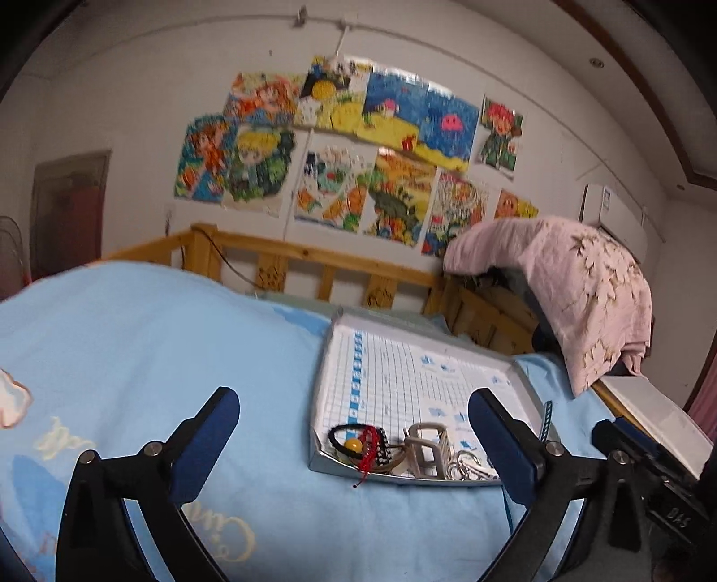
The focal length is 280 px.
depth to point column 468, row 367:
0.440 metres
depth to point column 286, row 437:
0.239 metres
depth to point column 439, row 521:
0.198 metres
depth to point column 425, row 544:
0.175 metres
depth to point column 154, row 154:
0.827 metres
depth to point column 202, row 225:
0.931 metres
